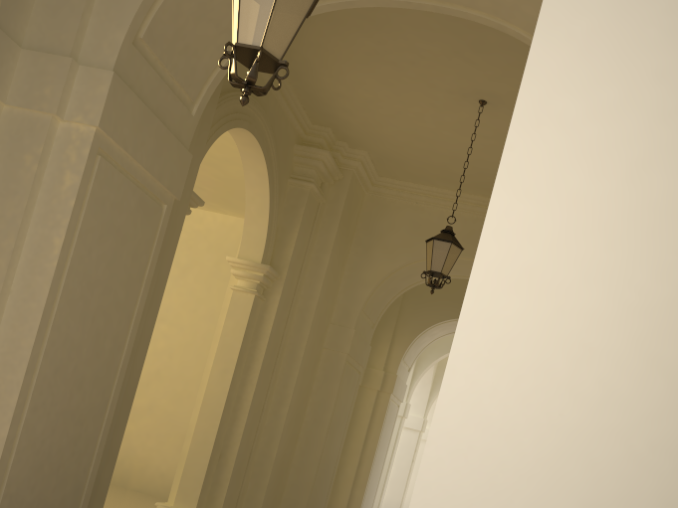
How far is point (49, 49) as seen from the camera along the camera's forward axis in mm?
6948

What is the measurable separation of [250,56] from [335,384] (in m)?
10.3

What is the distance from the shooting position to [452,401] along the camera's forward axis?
1140mm

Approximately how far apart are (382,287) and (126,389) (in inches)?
264

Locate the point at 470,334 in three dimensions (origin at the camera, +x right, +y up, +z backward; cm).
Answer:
(18, -11, -116)

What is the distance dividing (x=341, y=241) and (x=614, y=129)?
13.5 m

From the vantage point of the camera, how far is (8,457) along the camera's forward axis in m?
6.29

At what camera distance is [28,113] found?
6.83 meters

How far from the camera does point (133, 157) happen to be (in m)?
7.27

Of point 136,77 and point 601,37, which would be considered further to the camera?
point 136,77

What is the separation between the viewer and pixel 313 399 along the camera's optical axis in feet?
47.8

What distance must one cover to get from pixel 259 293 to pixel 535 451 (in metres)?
12.1

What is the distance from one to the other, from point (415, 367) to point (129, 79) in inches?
710

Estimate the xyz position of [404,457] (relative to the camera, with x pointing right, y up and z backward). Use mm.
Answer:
(2080, -6431, -27252)

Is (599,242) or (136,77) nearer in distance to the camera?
(599,242)

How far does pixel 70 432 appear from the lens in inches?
276

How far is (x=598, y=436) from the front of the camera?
1084mm

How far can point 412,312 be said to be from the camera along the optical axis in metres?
19.3

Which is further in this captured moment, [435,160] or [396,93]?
[435,160]

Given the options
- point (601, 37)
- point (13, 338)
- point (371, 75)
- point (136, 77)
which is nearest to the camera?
point (601, 37)

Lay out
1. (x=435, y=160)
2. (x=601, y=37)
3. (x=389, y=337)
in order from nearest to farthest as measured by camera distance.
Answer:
(x=601, y=37)
(x=435, y=160)
(x=389, y=337)

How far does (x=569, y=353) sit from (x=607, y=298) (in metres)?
0.09

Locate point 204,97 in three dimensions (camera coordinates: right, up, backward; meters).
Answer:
(-1.17, 1.33, -8.22)
